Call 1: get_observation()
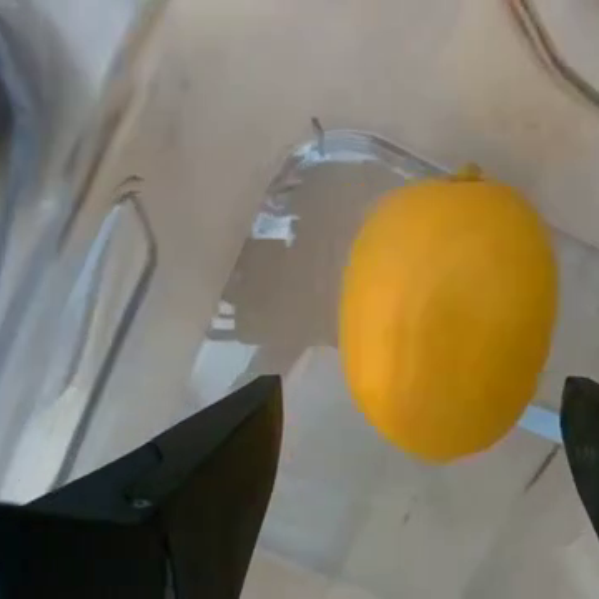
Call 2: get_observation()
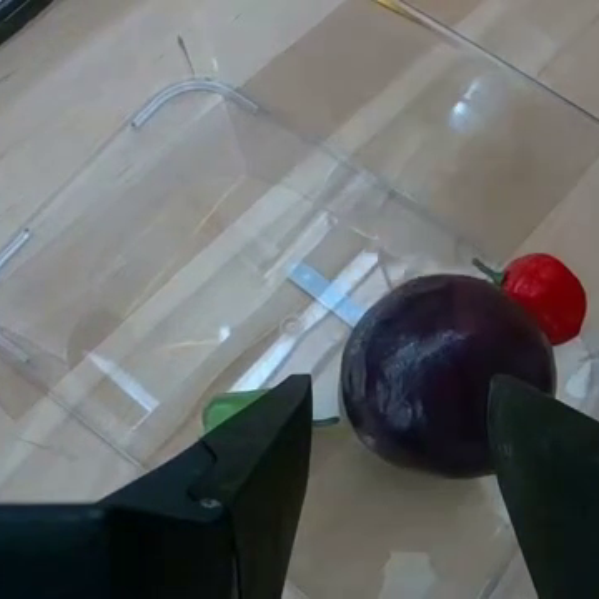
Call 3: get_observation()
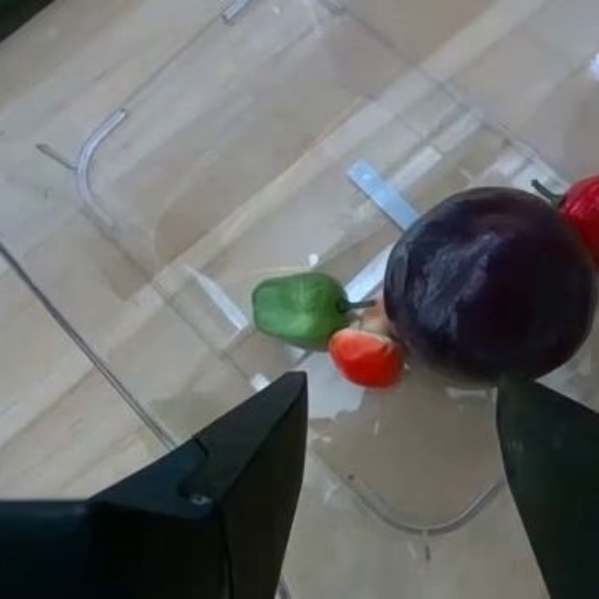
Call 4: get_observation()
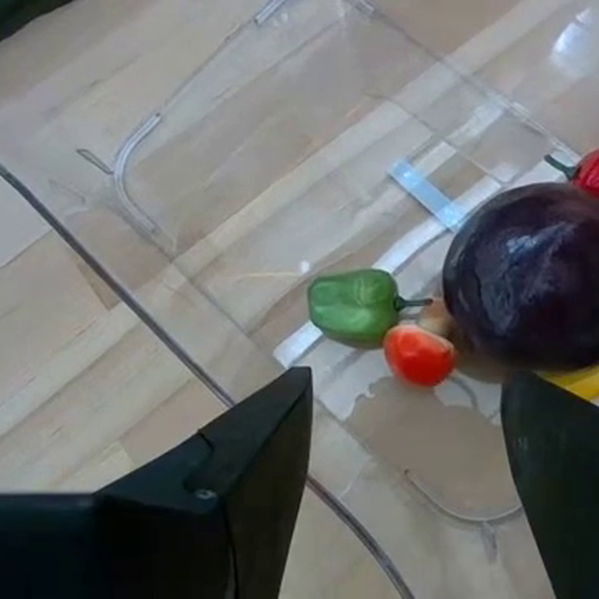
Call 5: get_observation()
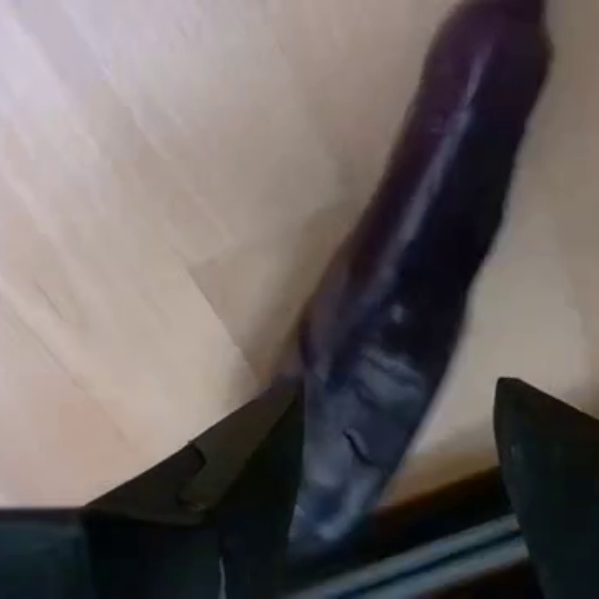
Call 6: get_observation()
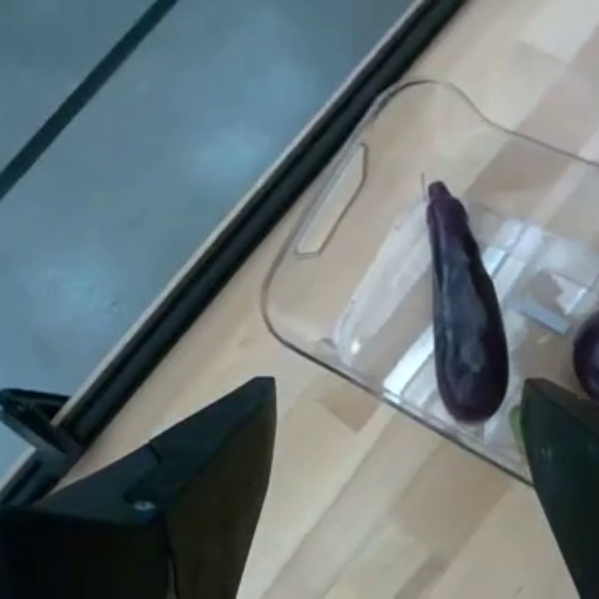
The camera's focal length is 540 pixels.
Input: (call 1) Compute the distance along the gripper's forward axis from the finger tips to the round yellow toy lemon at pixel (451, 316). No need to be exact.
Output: 3 cm
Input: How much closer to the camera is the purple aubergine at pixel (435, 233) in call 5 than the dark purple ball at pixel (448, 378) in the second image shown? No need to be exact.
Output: 3 cm
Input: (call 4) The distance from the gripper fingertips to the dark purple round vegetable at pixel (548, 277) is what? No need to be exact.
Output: 8 cm
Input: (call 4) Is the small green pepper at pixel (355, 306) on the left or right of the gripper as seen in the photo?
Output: Left
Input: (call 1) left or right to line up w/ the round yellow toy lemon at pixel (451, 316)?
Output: Right
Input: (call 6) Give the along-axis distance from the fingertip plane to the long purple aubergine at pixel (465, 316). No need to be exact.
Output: 20 cm
